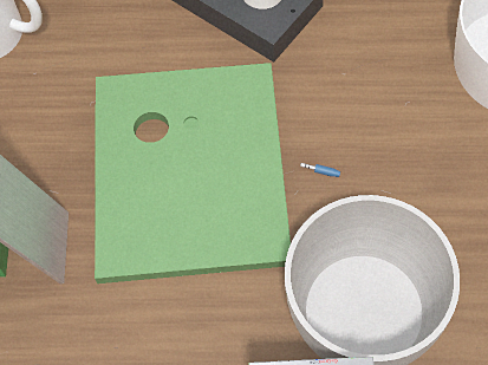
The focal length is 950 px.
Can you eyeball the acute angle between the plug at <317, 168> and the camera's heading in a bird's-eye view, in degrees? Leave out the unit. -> 69
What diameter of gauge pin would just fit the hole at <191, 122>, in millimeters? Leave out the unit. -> 14
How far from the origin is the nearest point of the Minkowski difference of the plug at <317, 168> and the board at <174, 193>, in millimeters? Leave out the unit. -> 17
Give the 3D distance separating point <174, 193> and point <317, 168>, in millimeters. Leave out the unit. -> 131
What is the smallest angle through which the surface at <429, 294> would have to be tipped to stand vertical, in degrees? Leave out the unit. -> 15
